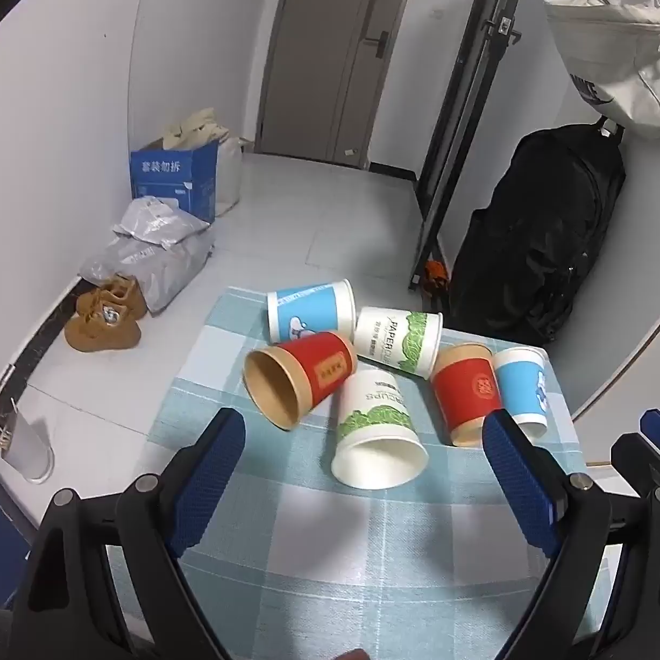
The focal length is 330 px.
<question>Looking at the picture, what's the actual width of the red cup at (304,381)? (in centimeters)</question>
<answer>5.6 centimeters.</answer>
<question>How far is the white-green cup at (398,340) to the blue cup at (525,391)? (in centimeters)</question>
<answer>12.9 centimeters.</answer>
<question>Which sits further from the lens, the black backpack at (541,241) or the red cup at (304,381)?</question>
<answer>The black backpack.</answer>
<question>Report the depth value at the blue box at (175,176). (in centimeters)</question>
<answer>91.5 centimeters.</answer>
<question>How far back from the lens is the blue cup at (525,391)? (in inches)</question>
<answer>10.9 inches.</answer>
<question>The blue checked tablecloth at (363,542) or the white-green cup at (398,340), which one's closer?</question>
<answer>The blue checked tablecloth.</answer>
